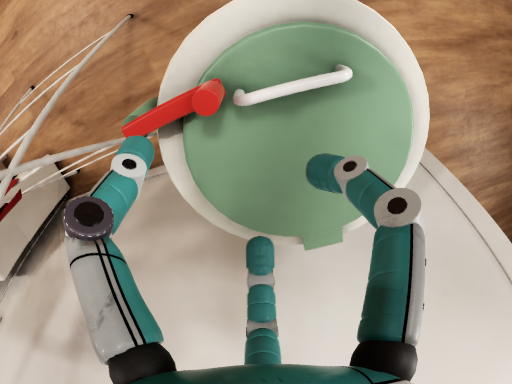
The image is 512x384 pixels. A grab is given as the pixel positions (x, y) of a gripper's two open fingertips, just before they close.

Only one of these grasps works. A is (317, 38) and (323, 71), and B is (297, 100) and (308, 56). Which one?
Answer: B

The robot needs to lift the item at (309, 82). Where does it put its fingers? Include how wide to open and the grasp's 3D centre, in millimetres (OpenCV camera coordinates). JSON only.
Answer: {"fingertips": [[286, 65], [294, 97]], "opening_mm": 32, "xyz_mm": [31, -100, 212]}

